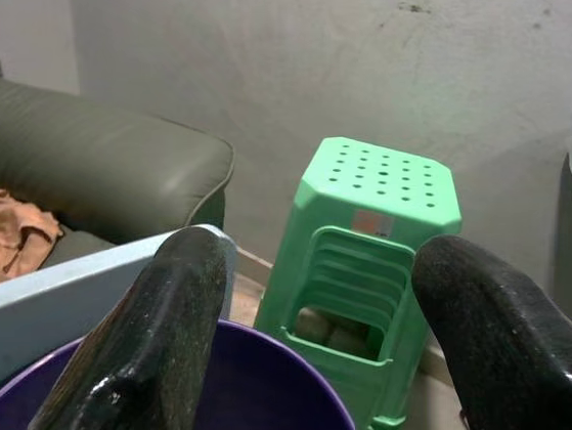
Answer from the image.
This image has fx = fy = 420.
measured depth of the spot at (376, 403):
0.766 meters
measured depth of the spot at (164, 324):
0.063 meters
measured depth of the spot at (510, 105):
0.790 meters
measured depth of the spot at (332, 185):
0.645 meters
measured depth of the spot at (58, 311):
0.334 meters
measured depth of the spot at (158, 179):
0.675 meters
